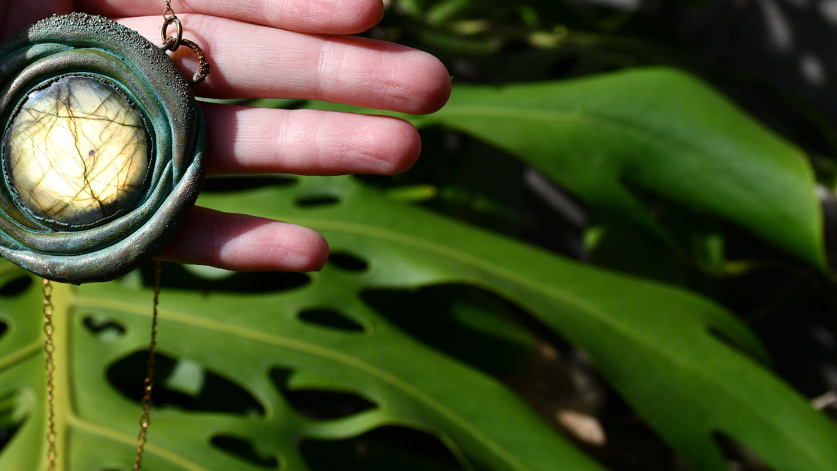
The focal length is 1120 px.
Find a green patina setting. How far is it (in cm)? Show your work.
Position in the image: (78, 149)
Edge pixels: (61, 279), (96, 15)
Size in pixels = √((96 − 61)² + (279 − 15)²) = 266 px
Physical size ≈ 6.1 cm
Distance = focal length × physical size / size in pixels = 1120 × 6.1 / 266 = 25.7 cm
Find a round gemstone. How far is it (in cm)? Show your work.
Position in the image: (76, 150)
Edge pixels: (65, 76), (88, 223)
Size in pixels = √((88 − 65)² + (223 − 76)²) = 149 px
Physical size ≈ 3.4 cm
Distance = focal length × physical size / size in pixels = 1120 × 3.4 / 149 = 25.6 cm
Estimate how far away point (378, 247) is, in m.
0.324
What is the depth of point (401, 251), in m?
0.321
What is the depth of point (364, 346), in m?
0.306
